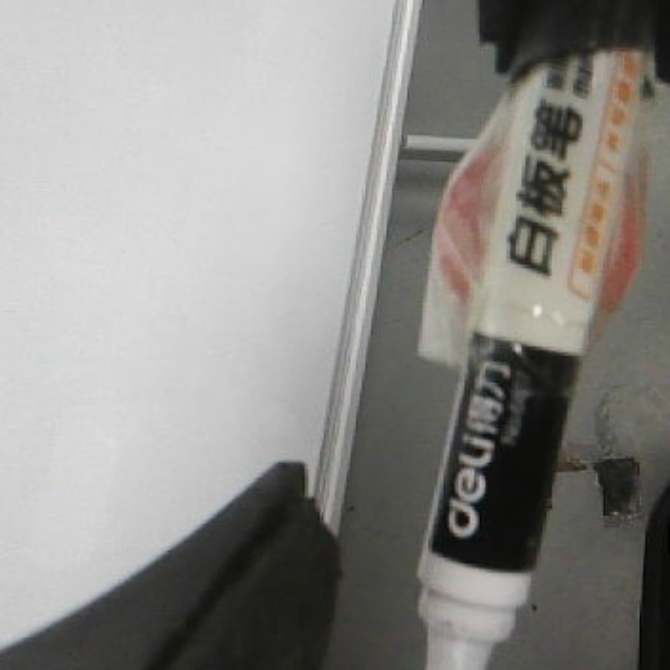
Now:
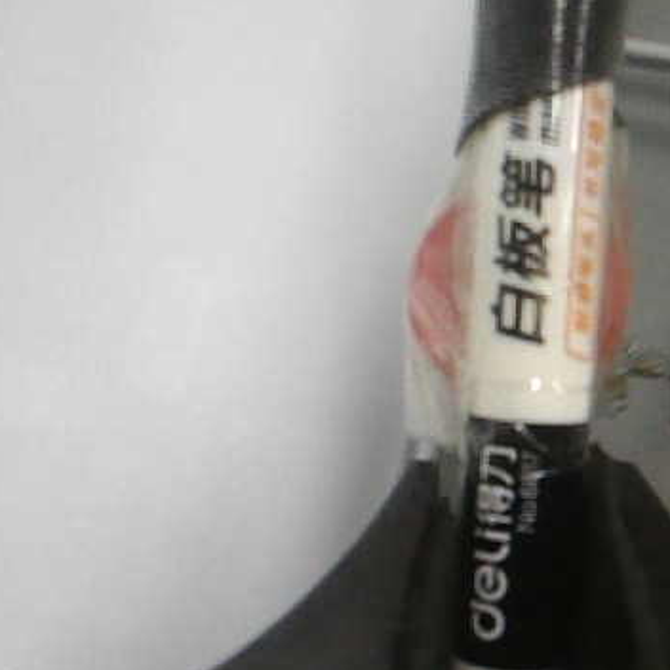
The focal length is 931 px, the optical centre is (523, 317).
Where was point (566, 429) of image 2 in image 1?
moved
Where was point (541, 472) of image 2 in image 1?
moved
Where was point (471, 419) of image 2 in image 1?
moved
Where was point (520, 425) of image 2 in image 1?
moved
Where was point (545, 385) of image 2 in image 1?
moved
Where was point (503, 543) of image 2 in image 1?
moved
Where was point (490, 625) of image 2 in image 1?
moved
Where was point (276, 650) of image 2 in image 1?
on the gripper
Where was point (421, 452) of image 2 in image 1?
moved
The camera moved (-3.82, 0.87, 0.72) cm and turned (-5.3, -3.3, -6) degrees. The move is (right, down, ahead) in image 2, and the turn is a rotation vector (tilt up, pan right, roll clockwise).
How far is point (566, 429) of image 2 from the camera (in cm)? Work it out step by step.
Match in image 1: it moved, so can't triangulate
Depth by eye: about 11.3 cm
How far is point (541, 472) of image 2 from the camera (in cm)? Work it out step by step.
Match in image 1: it moved, so can't triangulate
Depth by eye: about 11.2 cm
